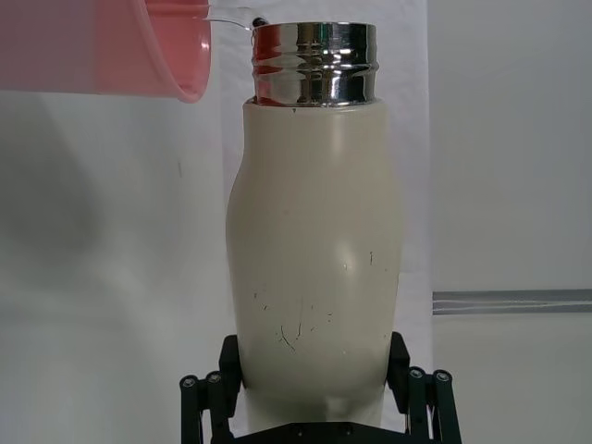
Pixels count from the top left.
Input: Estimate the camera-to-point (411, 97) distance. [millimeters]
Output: 527
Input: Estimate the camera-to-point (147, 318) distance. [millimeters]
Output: 267
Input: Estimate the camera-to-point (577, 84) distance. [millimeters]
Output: 660
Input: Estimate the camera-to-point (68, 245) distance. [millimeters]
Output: 185
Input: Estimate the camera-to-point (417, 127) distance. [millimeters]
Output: 527
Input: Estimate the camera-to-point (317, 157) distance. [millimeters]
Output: 111
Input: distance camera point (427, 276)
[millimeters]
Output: 531
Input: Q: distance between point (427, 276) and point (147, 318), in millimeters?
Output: 399
